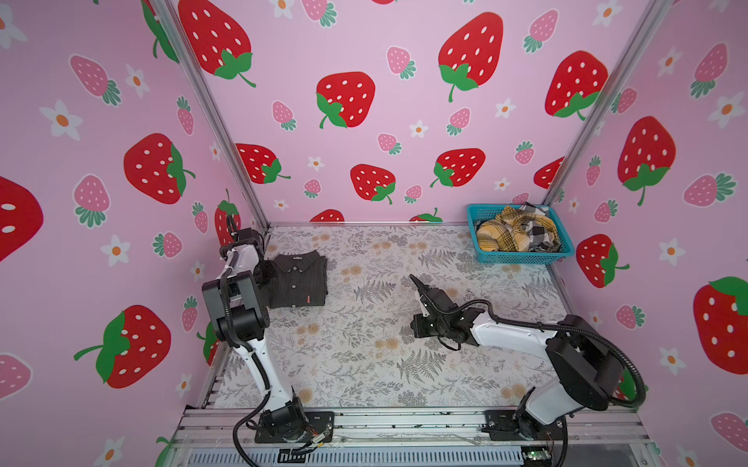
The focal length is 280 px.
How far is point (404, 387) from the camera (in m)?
0.822
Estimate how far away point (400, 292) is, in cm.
101.9
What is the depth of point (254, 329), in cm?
57.7
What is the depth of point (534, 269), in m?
1.089
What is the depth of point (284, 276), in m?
1.017
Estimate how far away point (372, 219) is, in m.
1.252
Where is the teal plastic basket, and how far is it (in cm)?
(476, 213), 117.5 cm
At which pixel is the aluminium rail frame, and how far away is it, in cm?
(217, 437), 73.6 cm
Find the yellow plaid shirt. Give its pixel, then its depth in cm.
(509, 231), 108.0 cm
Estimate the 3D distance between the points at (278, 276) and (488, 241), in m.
0.767
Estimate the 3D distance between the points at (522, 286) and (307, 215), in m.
0.913
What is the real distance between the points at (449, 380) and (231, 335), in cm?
61.3
